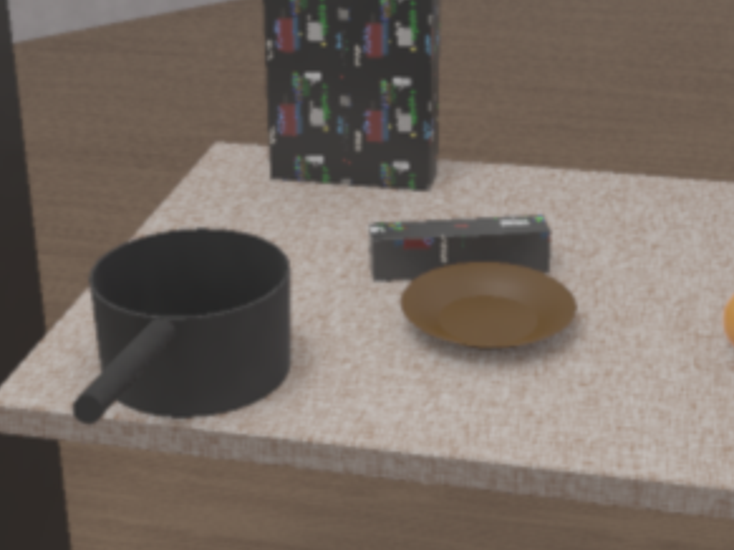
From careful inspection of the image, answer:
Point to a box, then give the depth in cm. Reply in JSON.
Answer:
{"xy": [351, 46], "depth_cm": 149.6}

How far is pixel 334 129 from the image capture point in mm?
1545

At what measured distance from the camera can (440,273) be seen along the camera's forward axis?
133.5 cm

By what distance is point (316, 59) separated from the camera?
4.958 feet

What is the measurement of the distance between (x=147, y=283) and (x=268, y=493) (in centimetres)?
127.6

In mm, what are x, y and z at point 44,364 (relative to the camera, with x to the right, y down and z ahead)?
(-284, 78, 1231)

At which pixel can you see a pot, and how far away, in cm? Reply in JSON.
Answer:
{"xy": [192, 349], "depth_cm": 112.0}

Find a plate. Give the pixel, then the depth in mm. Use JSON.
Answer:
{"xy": [488, 304], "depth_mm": 1312}

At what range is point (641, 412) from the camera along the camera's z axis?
1150mm

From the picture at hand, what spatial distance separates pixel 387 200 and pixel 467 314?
280 millimetres

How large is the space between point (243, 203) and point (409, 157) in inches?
7.58

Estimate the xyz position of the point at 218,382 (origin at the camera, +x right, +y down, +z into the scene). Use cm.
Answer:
(-12.2, 8.7, 114.0)

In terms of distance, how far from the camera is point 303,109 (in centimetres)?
154.2

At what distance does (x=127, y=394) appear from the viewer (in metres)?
1.160

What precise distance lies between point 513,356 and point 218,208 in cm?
44.0

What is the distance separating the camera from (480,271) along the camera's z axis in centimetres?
134.4

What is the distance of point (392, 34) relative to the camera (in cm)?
147.9
